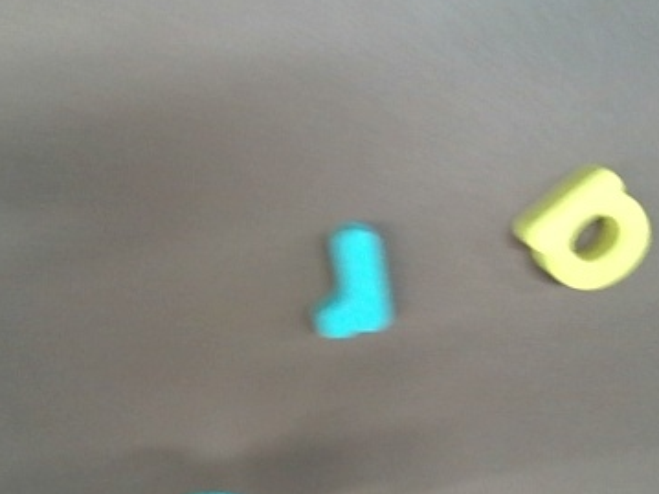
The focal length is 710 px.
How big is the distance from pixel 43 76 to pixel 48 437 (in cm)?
9.0

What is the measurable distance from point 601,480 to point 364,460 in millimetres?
67

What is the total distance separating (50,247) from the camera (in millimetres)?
162

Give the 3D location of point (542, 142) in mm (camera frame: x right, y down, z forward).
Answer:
(49, -24, 170)

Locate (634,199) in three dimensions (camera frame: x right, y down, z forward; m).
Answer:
(0.072, -0.011, 0.177)

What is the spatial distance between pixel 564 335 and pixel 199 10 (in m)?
0.12

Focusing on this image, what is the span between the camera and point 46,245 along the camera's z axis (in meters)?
0.16

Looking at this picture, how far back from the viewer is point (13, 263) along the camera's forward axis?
16.2 cm

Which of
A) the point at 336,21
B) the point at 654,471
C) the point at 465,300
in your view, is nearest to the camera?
the point at 336,21

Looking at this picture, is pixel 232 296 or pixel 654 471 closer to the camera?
pixel 232 296

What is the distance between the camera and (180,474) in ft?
0.60

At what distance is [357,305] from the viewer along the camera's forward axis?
0.17 m

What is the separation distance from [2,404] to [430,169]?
12.1 centimetres

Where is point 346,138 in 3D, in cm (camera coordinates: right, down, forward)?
(0.3, -2.4, 16.4)

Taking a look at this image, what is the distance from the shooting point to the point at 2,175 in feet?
0.51

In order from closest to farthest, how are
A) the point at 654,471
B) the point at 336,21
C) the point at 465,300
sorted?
the point at 336,21 < the point at 465,300 < the point at 654,471

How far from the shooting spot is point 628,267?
0.17 metres

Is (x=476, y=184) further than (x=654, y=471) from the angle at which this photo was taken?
No

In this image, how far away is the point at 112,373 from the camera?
173 mm

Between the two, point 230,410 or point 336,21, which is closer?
point 336,21

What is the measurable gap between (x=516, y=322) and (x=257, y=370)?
0.07 metres

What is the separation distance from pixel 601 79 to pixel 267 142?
0.08m

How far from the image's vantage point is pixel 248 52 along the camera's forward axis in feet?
0.51
